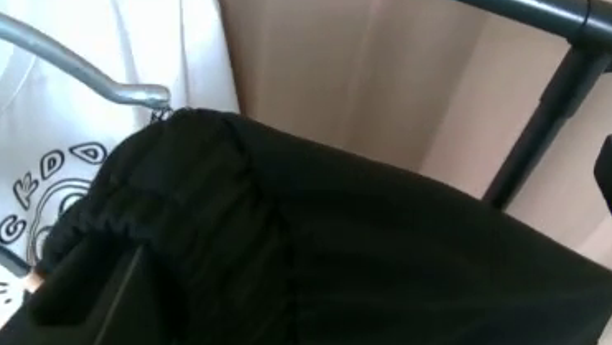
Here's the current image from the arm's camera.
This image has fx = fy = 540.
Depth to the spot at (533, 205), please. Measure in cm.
66 centimetres
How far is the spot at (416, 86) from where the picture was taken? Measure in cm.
57 centimetres
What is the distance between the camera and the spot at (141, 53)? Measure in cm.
55 centimetres
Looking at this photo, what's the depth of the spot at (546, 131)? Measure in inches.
12 inches
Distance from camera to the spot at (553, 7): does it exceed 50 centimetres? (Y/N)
N
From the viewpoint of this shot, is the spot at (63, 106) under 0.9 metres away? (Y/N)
Y
